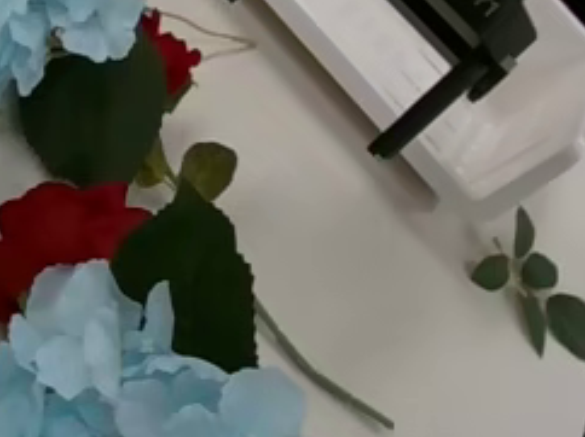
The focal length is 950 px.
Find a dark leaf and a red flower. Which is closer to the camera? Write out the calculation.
Dark leaf: pixel (211, 288), depth ≈ 37.0 cm
Red flower: pixel (37, 230), depth ≈ 43.1 cm
Comparison: 37.0 < 43.1
Closer to the camera: dark leaf
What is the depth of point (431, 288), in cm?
69.9
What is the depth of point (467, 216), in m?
0.733
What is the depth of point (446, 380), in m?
0.643
